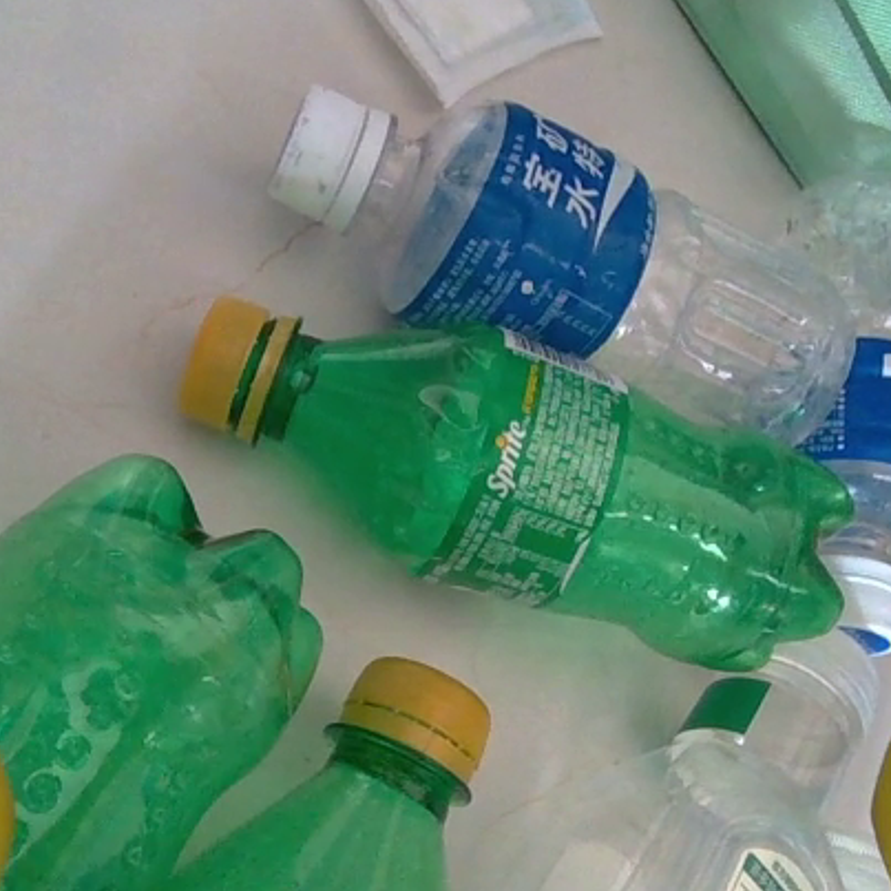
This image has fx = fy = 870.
What's the horizontal offset of the mint-green case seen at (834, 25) from the tool tip in this view? (Unit: cm) A rough figure will do. right 15 cm
What's the horizontal offset of the crushed green bottle seen at (131, 655) from the tool tip in this view? (Unit: cm) A rough figure will do. left 5 cm
Which is closer to the gripper's fingertips, the white packet or the green Sprite bottle seen at (505, 467)? the green Sprite bottle
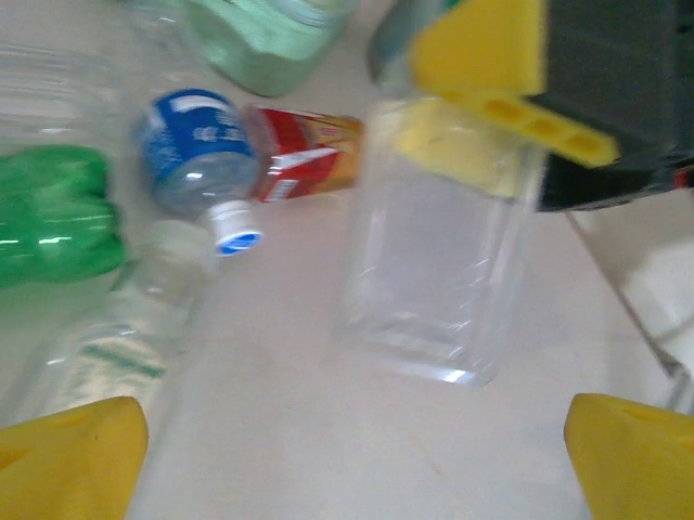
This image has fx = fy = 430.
What's the horizontal offset of the green bottle seen at (59, 224) from the tool tip in this view? (Unit: cm) A rough figure will do. left 12 cm
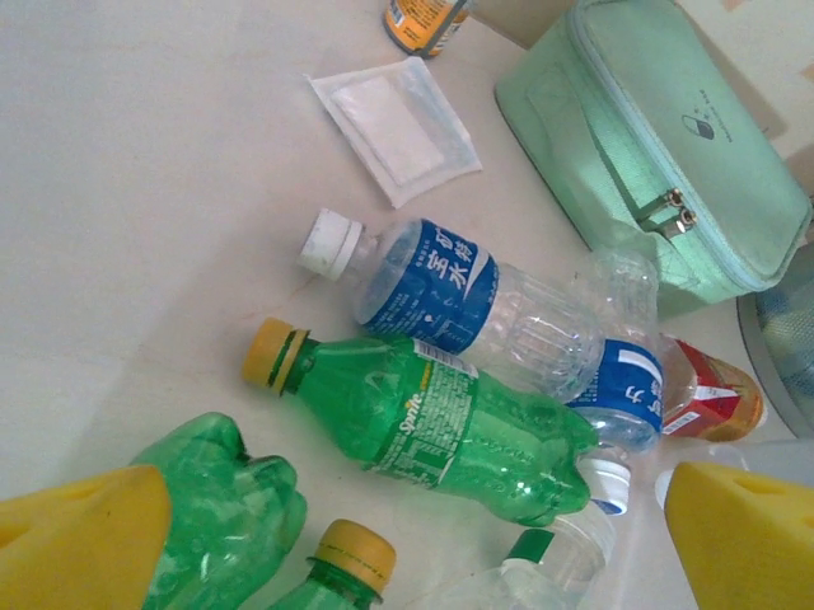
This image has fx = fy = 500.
What's the horizontal offset of the crushed green bottle seen at (238, 505) from the tool tip in this view? (Unit: cm) A rough figure will do. left 6 cm
